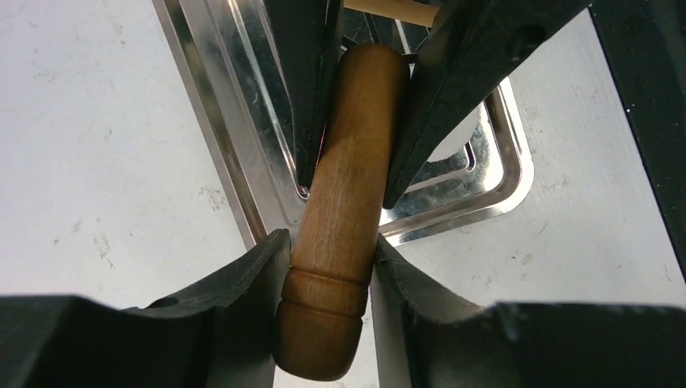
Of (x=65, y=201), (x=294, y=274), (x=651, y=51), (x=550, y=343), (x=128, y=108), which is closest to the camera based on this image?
(x=550, y=343)

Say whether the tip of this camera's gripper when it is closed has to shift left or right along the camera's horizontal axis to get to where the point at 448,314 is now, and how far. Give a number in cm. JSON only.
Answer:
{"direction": "right", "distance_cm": 2.6}

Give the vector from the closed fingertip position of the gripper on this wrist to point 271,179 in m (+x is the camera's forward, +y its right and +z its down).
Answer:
(0.176, -0.059, -0.035)

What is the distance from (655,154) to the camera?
0.901 ft

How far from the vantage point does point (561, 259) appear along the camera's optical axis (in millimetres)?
299

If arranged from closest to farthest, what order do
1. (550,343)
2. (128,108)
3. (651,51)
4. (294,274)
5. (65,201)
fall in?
(550,343), (294,274), (651,51), (128,108), (65,201)

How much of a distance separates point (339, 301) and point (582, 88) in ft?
0.923

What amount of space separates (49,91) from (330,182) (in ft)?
1.250

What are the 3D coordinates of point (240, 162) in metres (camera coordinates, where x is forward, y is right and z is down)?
(0.327, -0.094, -0.033)

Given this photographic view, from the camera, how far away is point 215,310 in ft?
0.214

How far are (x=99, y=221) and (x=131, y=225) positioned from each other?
37mm

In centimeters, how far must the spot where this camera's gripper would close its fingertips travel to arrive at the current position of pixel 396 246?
18.0

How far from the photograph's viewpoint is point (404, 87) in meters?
0.127

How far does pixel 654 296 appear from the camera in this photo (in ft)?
0.959

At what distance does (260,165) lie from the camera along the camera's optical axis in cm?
32.5

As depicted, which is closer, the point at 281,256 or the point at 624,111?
the point at 281,256

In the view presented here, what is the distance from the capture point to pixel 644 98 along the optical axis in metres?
0.269

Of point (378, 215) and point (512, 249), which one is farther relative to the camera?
point (512, 249)

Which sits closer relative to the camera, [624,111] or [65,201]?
[624,111]

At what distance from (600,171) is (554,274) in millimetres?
94

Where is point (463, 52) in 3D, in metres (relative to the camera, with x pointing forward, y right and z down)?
(0.085, 0.030, -0.035)

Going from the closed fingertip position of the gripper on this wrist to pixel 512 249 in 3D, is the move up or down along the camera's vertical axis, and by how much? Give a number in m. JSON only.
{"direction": "down", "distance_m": 0.027}

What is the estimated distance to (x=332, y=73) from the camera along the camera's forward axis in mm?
112

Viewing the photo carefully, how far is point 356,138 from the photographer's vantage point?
0.118 m

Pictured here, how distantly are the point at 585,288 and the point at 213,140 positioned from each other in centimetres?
35.8

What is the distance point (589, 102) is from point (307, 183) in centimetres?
26.4

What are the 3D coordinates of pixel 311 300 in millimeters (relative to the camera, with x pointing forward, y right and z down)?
(108, -9, 31)
